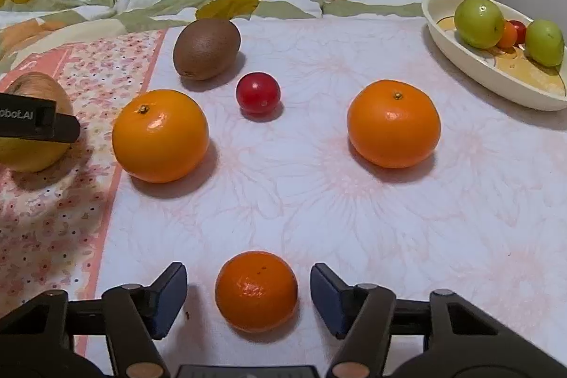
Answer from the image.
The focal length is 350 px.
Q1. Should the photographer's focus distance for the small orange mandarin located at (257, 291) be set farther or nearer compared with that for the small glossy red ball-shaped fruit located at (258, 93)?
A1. nearer

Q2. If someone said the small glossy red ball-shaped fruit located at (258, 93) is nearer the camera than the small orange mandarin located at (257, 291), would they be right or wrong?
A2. wrong

